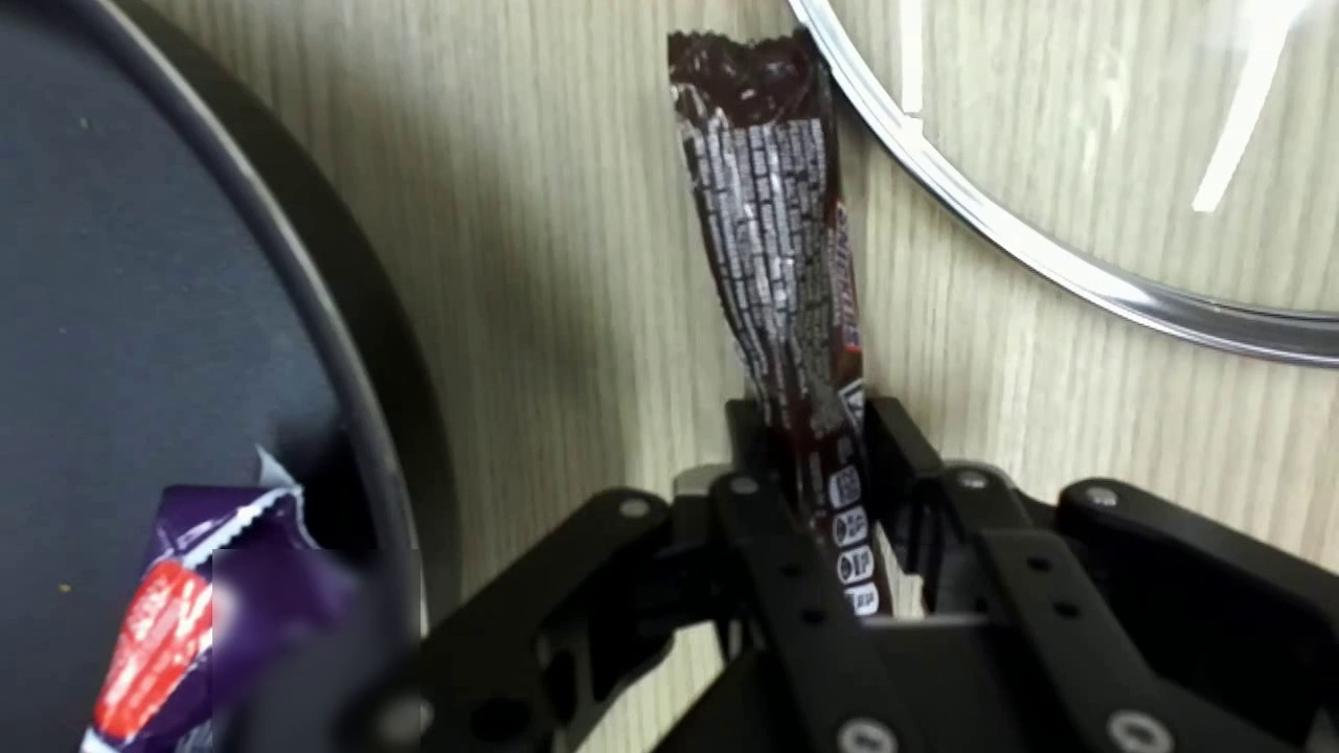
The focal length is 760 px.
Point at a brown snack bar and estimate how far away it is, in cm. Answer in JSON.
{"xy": [774, 261], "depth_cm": 14.1}
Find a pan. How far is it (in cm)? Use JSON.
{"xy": [158, 293], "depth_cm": 17.9}
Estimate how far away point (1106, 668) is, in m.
0.08
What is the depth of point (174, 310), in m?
0.18
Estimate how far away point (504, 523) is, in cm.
18.8
